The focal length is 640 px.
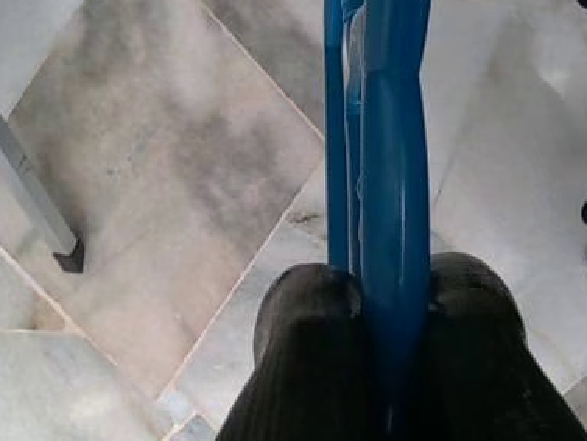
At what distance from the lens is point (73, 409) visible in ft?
2.22

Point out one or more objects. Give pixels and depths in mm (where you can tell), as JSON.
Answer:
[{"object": "marble floor", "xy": [67, 346], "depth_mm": 678}, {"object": "blue hanger", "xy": [388, 112]}]

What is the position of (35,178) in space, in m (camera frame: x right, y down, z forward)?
(-0.230, -0.037, 0.587)

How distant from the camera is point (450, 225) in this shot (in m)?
0.62

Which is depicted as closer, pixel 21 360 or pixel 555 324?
pixel 555 324

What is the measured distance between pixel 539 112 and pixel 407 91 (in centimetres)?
59.3

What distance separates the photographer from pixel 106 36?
684 mm

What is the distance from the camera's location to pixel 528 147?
61.7 cm

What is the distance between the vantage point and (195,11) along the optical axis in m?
0.67

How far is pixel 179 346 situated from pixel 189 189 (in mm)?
163

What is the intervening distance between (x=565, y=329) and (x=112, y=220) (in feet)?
1.56

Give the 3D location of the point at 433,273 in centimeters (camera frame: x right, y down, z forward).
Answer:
(1.9, 0.7, 8.2)

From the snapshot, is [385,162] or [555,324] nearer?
[385,162]

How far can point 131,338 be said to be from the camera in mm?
668

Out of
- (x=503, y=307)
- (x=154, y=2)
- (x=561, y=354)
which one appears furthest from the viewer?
(x=154, y=2)

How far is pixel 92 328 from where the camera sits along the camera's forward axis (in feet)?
2.21

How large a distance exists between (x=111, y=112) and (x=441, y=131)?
34.1cm

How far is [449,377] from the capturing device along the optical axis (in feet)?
0.21
